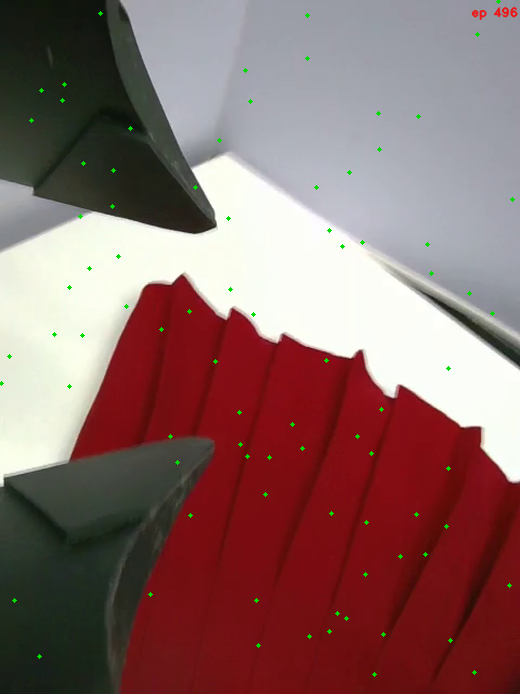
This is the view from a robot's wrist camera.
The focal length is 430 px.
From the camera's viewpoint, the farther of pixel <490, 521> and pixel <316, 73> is pixel <316, 73>.
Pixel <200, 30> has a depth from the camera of 516 mm.
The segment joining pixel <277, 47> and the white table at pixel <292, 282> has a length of 364 mm.
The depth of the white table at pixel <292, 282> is 533 mm.
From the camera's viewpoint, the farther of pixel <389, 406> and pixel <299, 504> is pixel <389, 406>.
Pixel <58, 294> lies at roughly 421 mm from the camera.
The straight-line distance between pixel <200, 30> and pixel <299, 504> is 559 mm.
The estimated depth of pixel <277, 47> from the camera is 610 mm.
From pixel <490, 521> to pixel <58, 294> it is 490 mm.
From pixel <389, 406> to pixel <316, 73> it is 483 mm.
